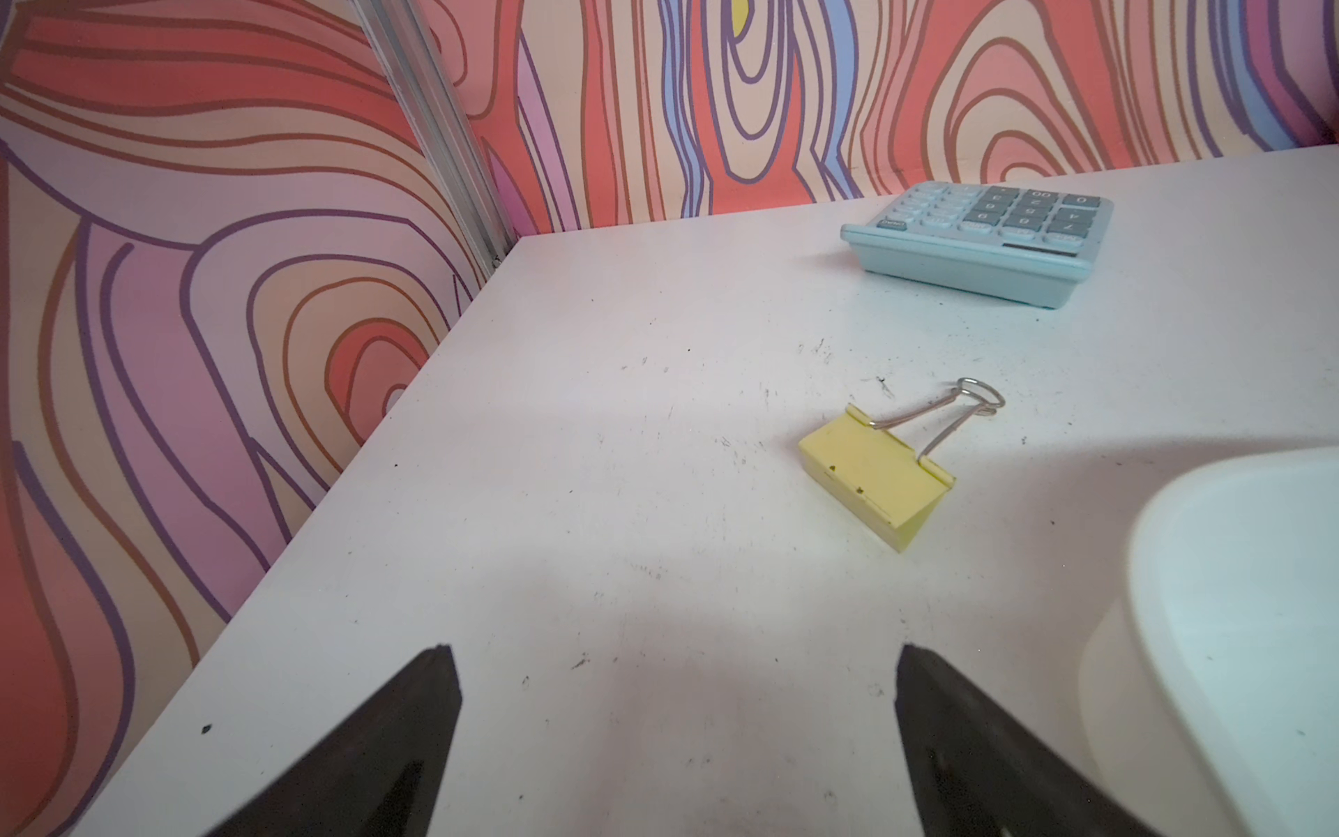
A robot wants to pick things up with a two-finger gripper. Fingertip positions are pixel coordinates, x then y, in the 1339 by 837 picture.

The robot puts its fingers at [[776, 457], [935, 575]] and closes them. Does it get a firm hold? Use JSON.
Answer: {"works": true}

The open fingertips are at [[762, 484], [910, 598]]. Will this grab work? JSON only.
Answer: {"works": false, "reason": "slips"}

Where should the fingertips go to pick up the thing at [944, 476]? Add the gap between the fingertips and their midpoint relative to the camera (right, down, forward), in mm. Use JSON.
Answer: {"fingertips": [[808, 422], [985, 547]], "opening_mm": 85, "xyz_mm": [91, 26, 200]}

